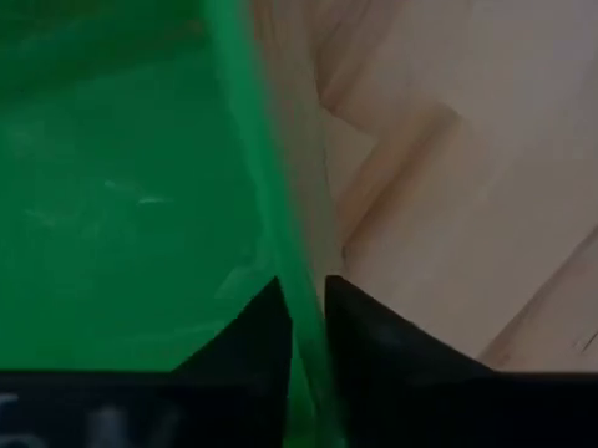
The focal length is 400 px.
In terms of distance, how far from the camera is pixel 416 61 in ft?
0.528

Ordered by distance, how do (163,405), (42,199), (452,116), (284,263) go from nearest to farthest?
(163,405), (284,263), (452,116), (42,199)

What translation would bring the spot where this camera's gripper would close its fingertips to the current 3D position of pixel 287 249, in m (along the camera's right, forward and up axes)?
(-0.006, -0.029, 0.015)

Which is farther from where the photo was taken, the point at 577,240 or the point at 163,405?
the point at 577,240

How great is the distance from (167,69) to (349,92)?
7.5 centimetres

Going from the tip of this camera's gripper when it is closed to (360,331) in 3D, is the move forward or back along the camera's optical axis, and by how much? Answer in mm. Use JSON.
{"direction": "back", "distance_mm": 33}

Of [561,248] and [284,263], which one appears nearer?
[284,263]

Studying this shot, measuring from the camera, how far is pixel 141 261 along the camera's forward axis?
0.609ft

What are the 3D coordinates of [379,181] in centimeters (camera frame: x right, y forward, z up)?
(3.4, 17.2, 1.8)

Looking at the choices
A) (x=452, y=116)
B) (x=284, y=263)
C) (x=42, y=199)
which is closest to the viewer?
(x=284, y=263)

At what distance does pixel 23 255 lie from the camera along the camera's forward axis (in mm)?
194

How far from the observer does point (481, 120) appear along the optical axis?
6.43 inches

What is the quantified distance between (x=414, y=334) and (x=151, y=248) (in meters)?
0.141

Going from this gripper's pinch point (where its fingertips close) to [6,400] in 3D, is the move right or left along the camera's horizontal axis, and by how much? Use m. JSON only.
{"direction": "left", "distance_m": 0.028}

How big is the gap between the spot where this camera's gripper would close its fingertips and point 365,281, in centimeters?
7.7

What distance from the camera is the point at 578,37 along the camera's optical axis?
15.5cm

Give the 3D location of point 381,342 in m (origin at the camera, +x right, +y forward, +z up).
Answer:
(0.014, 0.070, -0.020)

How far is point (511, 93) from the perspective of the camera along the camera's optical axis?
0.527 ft

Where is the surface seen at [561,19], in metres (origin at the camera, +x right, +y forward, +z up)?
(0.097, 0.154, 0.076)

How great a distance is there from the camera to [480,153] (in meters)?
0.166

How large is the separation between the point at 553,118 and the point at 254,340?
0.153m

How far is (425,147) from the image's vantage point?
16.8 cm

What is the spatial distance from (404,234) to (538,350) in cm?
7.9

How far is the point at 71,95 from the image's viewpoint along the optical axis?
17.0cm

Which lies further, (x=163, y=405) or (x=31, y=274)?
(x=31, y=274)

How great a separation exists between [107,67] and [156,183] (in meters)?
0.052

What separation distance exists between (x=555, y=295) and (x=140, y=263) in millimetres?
184
